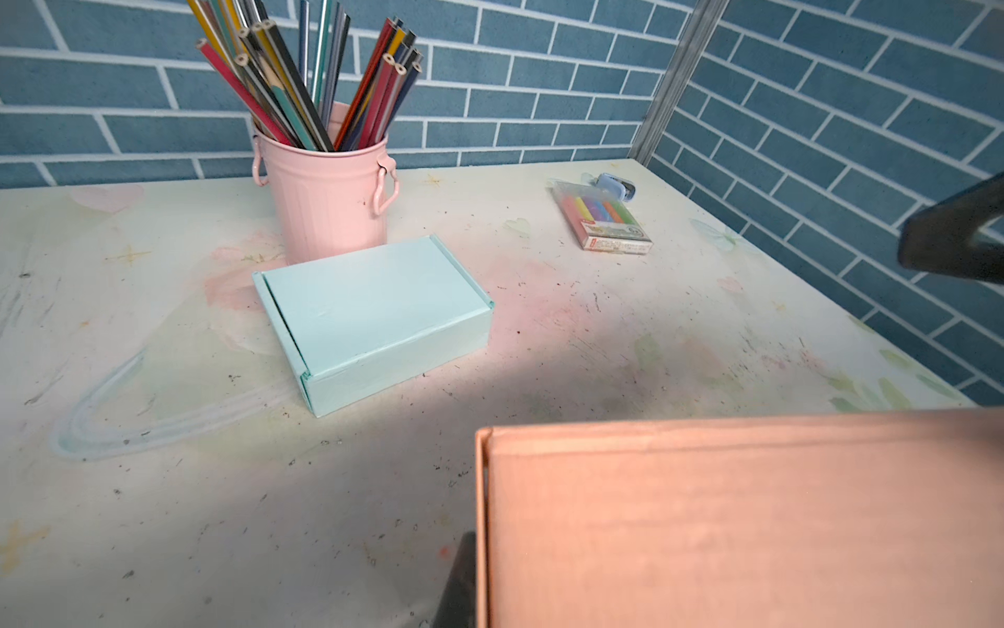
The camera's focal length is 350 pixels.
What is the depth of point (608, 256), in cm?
46.8
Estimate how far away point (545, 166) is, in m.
0.61
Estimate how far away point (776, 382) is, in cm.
37.7
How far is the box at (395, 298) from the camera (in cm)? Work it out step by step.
Physical span ≈ 15.4 cm
Opposite edges: (283, 346), (464, 269)
Span in pixels = √((464 - 283)² + (346 - 269)²) = 197 px
Distance = focal length × physical span / span in pixels = 350 × 15.4 / 197 = 27.4 cm
